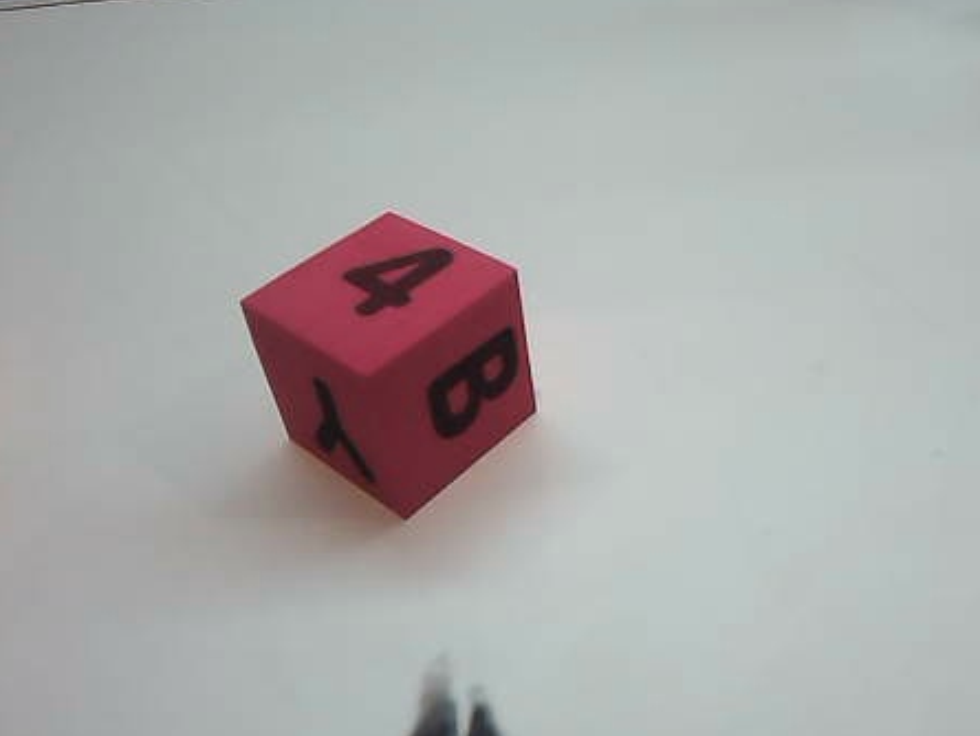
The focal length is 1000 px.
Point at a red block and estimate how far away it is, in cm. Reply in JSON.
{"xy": [388, 340], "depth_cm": 23.7}
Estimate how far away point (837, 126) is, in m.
0.40
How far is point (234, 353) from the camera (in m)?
0.32
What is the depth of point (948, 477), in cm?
25.5
